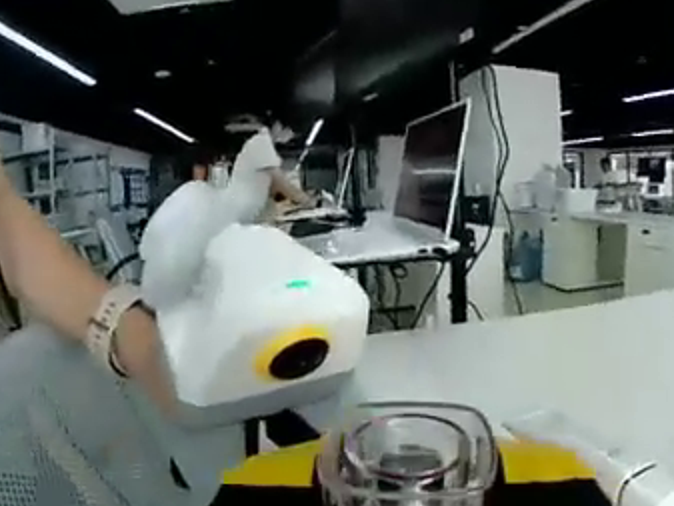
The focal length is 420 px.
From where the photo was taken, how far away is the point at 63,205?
4.062 meters

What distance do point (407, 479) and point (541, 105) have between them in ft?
15.977

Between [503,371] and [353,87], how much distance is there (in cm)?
72.4

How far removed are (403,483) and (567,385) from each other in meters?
0.423

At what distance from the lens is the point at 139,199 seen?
507.8 cm

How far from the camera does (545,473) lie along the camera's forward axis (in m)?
0.080

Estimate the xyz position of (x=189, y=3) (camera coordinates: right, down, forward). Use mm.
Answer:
(-1096, -1693, 2417)

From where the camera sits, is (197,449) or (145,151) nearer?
(197,449)

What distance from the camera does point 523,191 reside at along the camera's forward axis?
3964 millimetres

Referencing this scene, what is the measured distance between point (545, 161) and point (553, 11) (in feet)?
5.508

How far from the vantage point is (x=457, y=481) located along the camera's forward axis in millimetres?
83

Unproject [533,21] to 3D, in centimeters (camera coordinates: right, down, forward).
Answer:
(171.7, -218.7, 316.5)

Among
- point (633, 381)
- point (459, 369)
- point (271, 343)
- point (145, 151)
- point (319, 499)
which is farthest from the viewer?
point (145, 151)

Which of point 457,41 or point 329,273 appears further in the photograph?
point 457,41

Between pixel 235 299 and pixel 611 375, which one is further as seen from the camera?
pixel 611 375

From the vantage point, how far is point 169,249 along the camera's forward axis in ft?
0.447

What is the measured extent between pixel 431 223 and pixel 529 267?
10.847ft

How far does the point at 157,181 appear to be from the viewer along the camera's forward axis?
16.936 feet

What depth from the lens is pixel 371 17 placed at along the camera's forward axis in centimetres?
80.6

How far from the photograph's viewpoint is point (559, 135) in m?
4.070

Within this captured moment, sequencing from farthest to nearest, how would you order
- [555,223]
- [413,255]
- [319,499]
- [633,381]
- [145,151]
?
1. [145,151]
2. [555,223]
3. [413,255]
4. [633,381]
5. [319,499]

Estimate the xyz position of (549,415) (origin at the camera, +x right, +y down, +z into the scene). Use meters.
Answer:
(0.200, 0.160, 0.349)

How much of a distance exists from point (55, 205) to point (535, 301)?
496.5 centimetres
